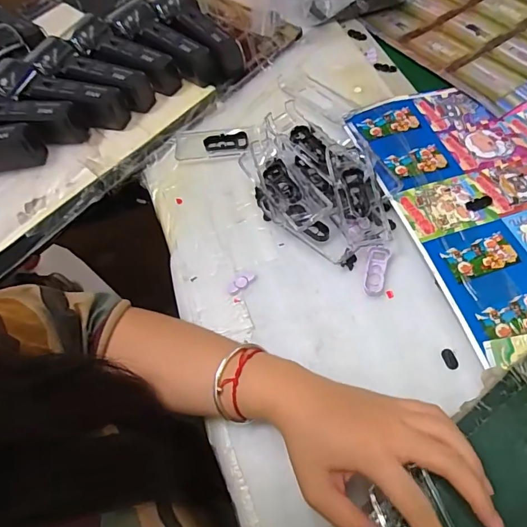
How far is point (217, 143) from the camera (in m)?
0.490
